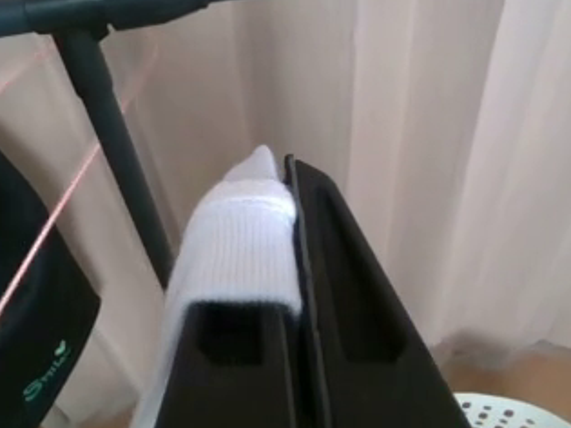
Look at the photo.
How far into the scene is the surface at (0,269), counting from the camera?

63.3 centimeters.

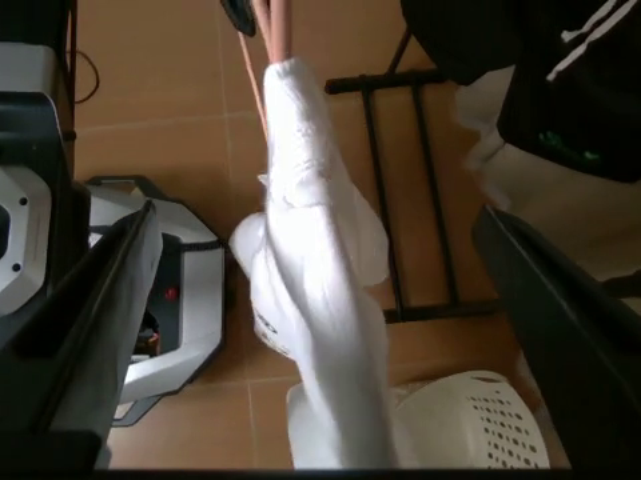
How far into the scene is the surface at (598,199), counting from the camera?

102.2 centimeters.

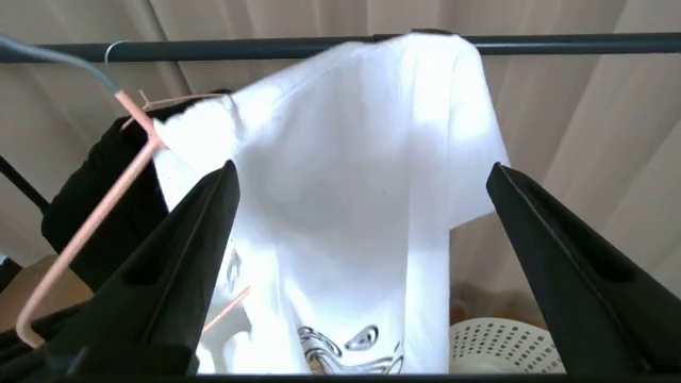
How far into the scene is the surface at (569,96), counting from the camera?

64.0 centimeters.

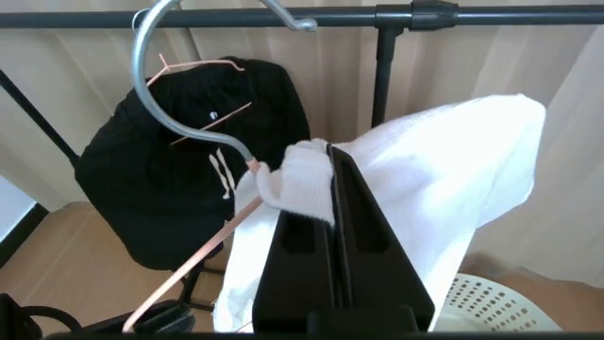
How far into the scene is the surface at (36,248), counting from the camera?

143.0 centimeters.

